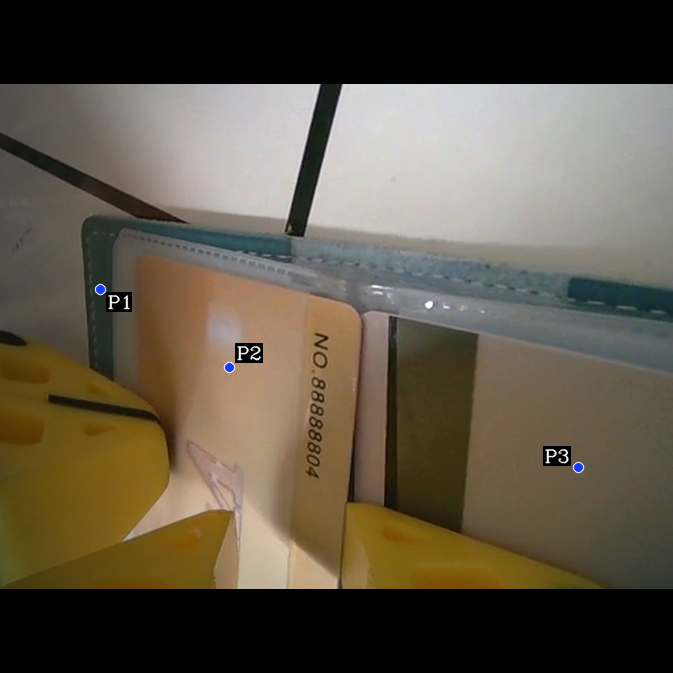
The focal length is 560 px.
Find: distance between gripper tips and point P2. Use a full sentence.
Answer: The Euclidean distance from the gripper fingertips to point P2 is 3.2 cm.
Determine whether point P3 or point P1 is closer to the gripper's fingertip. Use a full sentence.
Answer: Between point P3 and point P1, the end effector is closest to point P3.
